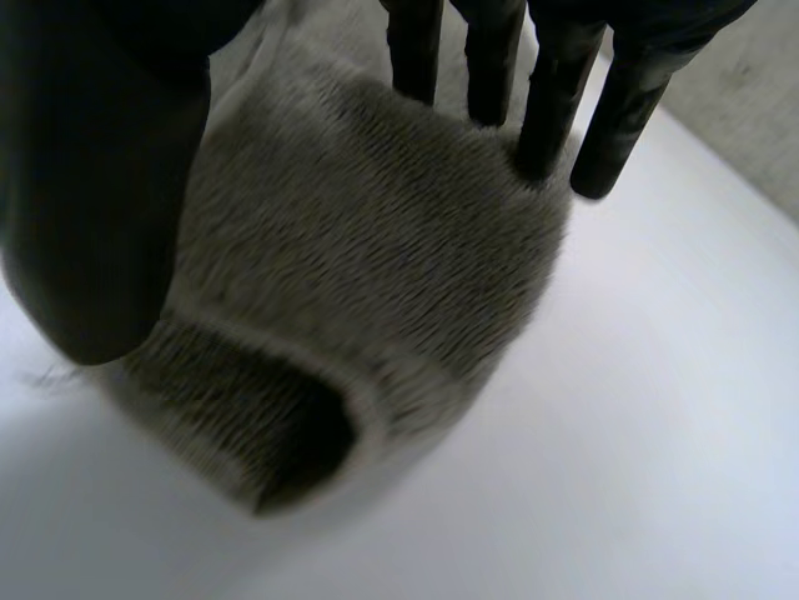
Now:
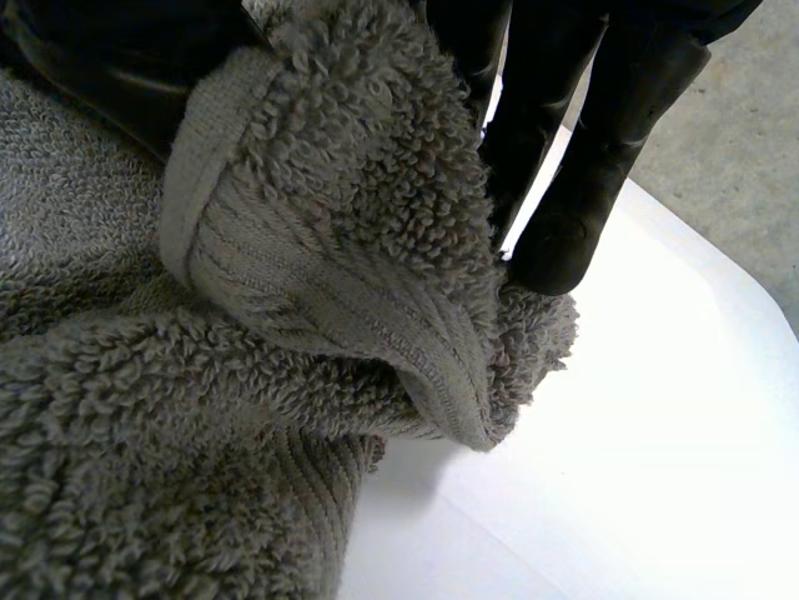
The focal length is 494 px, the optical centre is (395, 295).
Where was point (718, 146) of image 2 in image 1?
out of view
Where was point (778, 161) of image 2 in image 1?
out of view
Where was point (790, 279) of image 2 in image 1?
out of view
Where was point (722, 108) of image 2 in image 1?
out of view
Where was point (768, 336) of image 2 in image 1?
out of view
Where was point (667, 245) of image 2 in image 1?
out of view
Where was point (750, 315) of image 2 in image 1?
out of view
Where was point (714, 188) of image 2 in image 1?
out of view
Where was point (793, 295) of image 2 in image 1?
out of view
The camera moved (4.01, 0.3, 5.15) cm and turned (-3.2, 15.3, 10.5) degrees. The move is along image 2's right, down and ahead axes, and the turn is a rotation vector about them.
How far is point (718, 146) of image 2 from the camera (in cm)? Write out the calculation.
In image 1: out of view, so can't triangulate
Estimated depth ≈ 52.8 cm
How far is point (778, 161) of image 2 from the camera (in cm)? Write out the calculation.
In image 1: out of view, so can't triangulate
Estimated depth ≈ 51.4 cm
